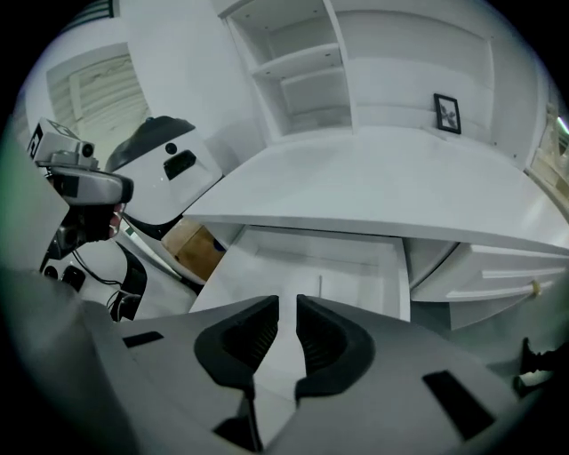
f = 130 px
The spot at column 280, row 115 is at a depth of 432 mm.
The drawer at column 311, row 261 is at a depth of 306 mm.
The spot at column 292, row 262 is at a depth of 319 mm.
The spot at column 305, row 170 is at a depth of 196 mm.
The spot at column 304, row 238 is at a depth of 270 mm.
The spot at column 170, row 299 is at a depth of 505 mm.
